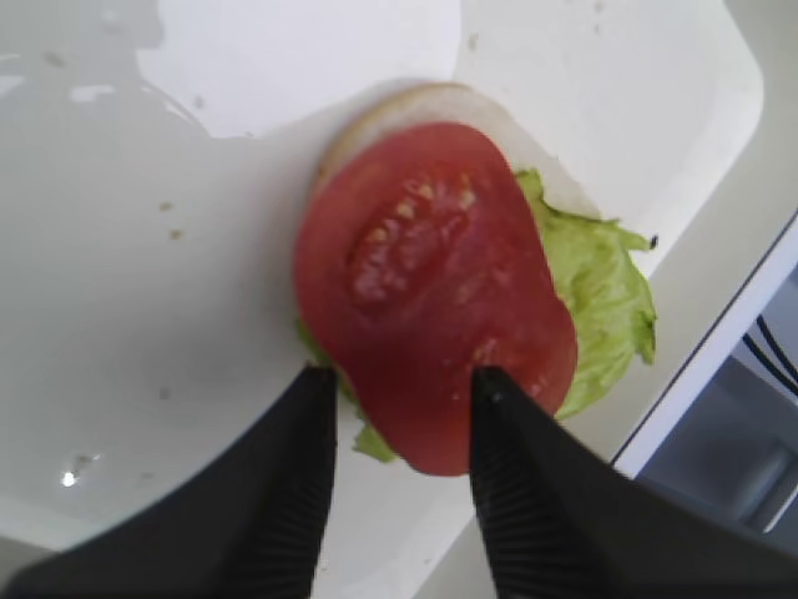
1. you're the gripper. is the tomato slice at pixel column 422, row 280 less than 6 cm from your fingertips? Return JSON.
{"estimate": true}
